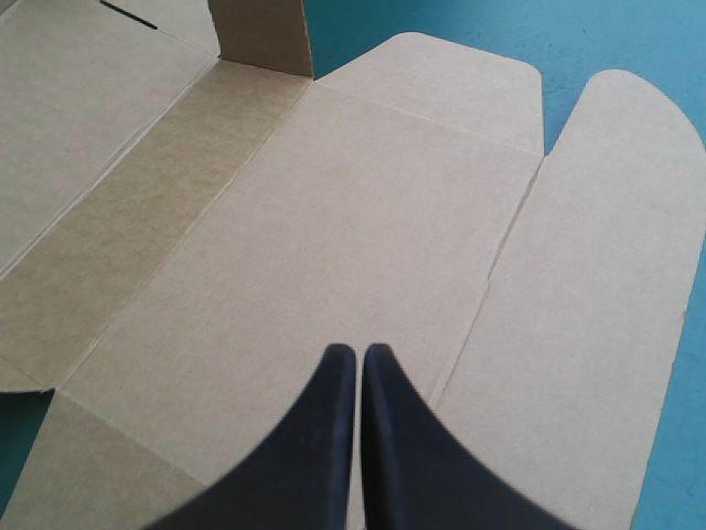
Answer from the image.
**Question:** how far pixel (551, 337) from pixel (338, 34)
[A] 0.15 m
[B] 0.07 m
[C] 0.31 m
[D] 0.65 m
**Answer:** [C] 0.31 m

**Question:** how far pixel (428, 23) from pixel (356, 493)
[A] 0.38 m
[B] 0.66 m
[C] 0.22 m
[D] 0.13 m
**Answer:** [A] 0.38 m

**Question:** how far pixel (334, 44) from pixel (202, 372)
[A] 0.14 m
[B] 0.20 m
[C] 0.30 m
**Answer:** [C] 0.30 m

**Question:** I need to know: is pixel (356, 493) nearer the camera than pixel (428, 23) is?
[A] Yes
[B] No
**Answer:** [A] Yes

